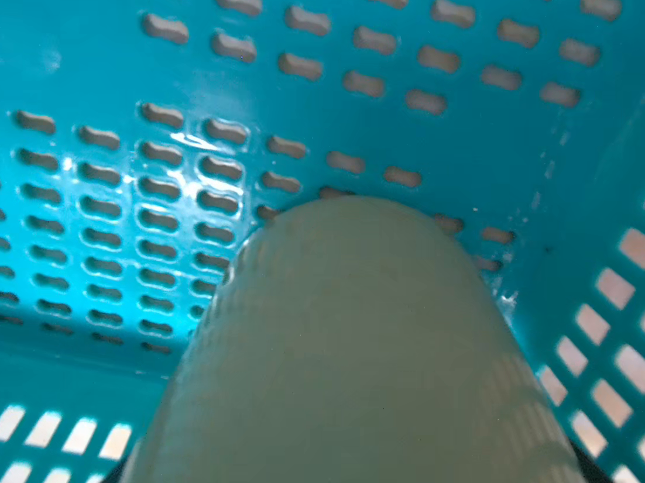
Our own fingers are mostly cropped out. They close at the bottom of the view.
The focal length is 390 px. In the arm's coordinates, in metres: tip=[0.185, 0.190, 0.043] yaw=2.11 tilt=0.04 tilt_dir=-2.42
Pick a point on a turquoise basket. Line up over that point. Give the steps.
Turquoise basket: at (81, 75)
Where the gripper would land: (347, 348)
Error right in the image ≈ -0.065 m
Error up in the image ≈ 0.078 m
Image right, in the arm's axes = (cos(yaw), sin(yaw)) = (cos(2.11), sin(2.11)) = (-0.513, 0.858)
Image up, in the arm's axes = (-sin(yaw), cos(yaw)) = (-0.858, -0.513)
Move = error right × image right + error up × image up = -0.065 × (-0.513, 0.858) + 0.078 × (-0.858, -0.513) = (-0.034, -0.096) m
Goal = tip + move = (0.185, 0.190) + (-0.034, -0.096) = (0.151, 0.094) m
Distance to move = √((-0.034)² + (-0.096)²) = 0.102 m
Already lined up (within 0.02 m)? 0.102 ≥ 0.02, so no
